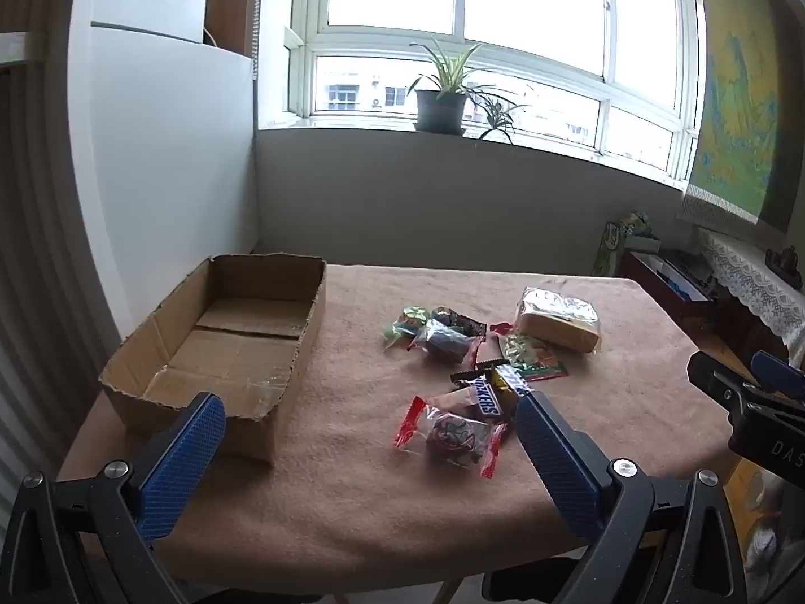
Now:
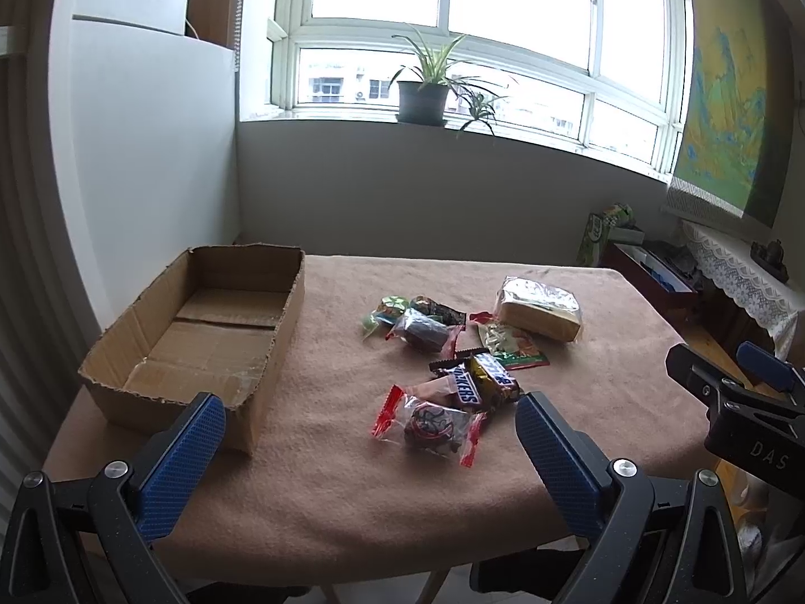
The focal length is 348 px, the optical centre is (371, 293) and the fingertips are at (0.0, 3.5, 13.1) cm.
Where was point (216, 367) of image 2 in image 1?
[237, 376]
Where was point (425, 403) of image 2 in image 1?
[447, 414]
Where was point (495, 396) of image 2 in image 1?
[515, 407]
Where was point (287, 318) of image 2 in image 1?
[310, 328]
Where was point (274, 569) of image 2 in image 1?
[292, 577]
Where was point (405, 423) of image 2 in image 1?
[426, 434]
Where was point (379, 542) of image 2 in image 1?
[398, 551]
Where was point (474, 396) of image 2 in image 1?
[495, 407]
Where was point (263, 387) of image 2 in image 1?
[286, 398]
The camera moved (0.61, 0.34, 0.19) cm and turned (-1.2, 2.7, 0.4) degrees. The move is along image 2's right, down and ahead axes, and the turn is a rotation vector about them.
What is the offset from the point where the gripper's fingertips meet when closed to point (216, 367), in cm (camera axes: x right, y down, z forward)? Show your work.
In image 1: (237, 376)
Lens distortion: small
Corrected for the turn = (237, 376) rotated by (1.2, -2.7, -0.4) degrees = (219, 371)
Parallax in y = 371 - 367 = 4 px, too small to triangulate
Depth ≈ 31.6 cm
Right of the camera ≈ -15.4 cm
Down from the camera ≈ 7.3 cm
Offset = (right, down, depth) - fingertips = (-15.4, 7.3, 31.6) - (0.0, 3.5, 13.1) = (-15.4, 3.8, 18.5) cm
Between the fingers? no
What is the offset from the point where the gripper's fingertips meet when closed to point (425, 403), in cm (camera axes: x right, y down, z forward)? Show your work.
In image 1: (447, 414)
Lens distortion: small
Corrected for the turn = (447, 414) rotated by (1.2, -2.7, -0.4) degrees = (430, 404)
Parallax in x = 430 - 425 = 5 px, too small to triangulate
Depth ≈ 26.9 cm
Right of the camera ≈ 4.4 cm
Down from the camera ≈ 8.9 cm
Offset = (right, down, depth) - fingertips = (4.4, 8.9, 26.9) - (0.0, 3.5, 13.1) = (4.4, 5.4, 13.8) cm
Between the fingers? no
